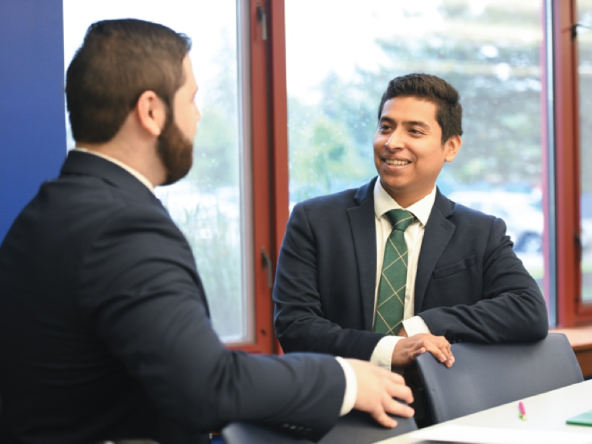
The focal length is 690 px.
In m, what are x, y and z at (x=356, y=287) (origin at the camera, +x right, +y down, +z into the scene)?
(0.21, 0.22, 2.34)

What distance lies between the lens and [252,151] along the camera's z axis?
3512mm

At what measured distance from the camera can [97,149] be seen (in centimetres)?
135

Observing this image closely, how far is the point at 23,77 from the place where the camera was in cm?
278

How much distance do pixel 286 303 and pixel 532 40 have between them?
2931 mm

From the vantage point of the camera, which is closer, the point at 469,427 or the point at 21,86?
the point at 469,427

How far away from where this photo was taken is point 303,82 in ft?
12.1

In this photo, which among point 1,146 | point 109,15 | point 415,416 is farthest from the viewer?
point 109,15

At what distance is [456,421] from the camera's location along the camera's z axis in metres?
1.51

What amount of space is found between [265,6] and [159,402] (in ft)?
9.12

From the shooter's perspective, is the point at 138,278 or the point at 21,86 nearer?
the point at 138,278

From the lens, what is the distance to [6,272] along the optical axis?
128 centimetres

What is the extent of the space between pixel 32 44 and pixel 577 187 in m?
3.28

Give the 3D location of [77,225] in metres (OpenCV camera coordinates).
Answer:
(-0.37, 0.01, 1.17)

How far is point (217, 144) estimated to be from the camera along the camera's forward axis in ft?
11.5

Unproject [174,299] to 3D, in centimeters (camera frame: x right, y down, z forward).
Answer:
(-19, 12, 110)

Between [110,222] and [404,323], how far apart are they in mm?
1256

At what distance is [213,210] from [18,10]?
1275mm

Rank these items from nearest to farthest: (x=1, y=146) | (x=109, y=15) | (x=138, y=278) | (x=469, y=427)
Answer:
(x=138, y=278) < (x=469, y=427) < (x=1, y=146) < (x=109, y=15)

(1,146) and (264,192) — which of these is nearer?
(1,146)

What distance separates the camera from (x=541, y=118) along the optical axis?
14.5 feet

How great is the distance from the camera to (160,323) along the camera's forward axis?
107cm

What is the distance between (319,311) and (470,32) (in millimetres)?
2539
